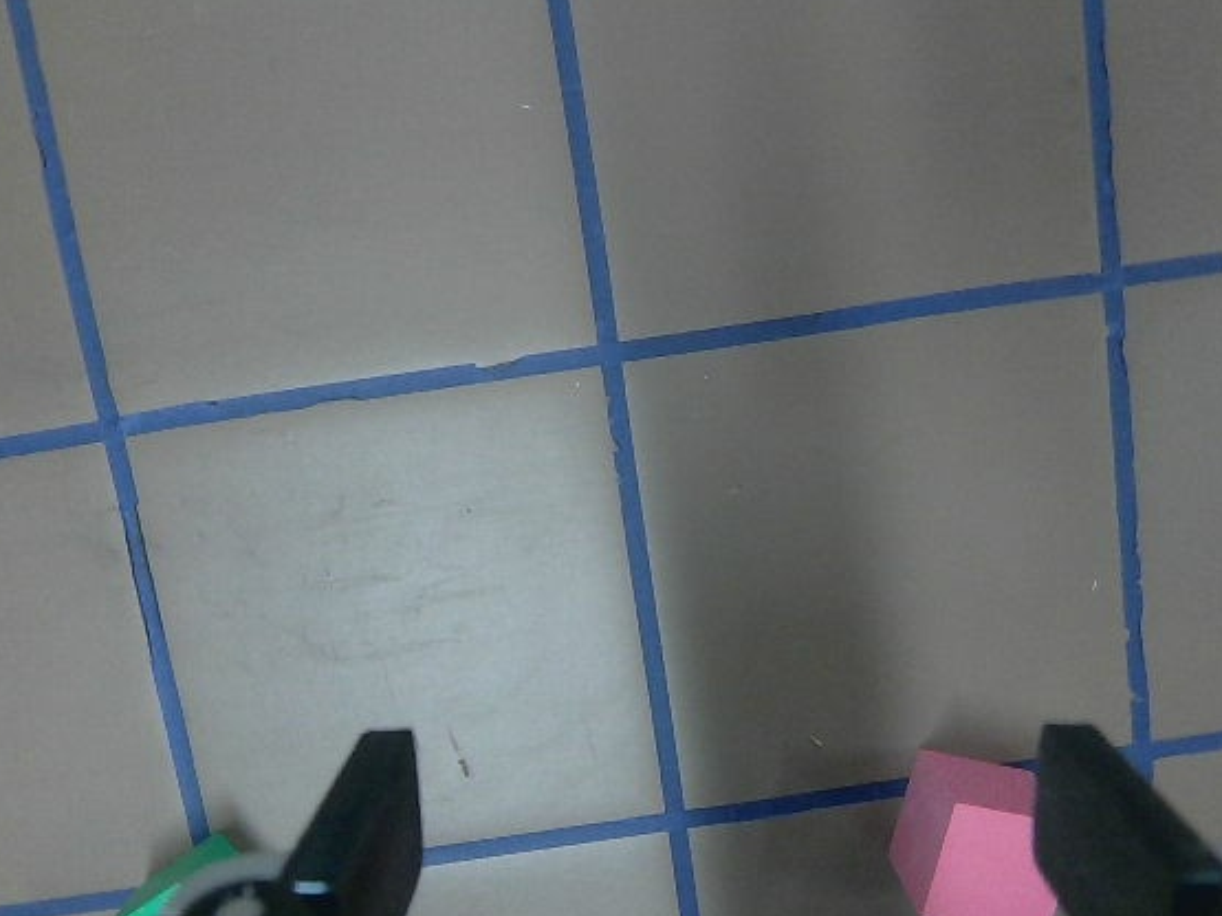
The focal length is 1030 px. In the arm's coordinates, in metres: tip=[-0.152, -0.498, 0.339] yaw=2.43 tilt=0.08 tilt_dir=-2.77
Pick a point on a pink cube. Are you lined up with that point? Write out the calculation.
Pink cube: pixel (958, 853)
Where the gripper would land: (667, 484)
Error right in the picture ≈ 0.128 m
Error up in the picture ≈ -0.165 m
Picture right, in the arm's axes = (cos(yaw), sin(yaw)) = (cos(2.43), sin(2.43)) = (-0.757, 0.653)
Picture up, in the arm's axes = (-sin(yaw), cos(yaw)) = (-0.653, -0.757)
Move = error right * picture right + error up * picture up = 0.128 * (-0.757, 0.653) + (-0.165) * (-0.653, -0.757) = (0.011, 0.208) m
Target = tip + move = (-0.152, -0.498) + (0.011, 0.208) = (-0.141, -0.290) m
Distance to move = sqrt(0.011^2 + 0.208^2) = 0.208 m
Lined up (within 0.02 m)? 0.208 >= 0.02, so no
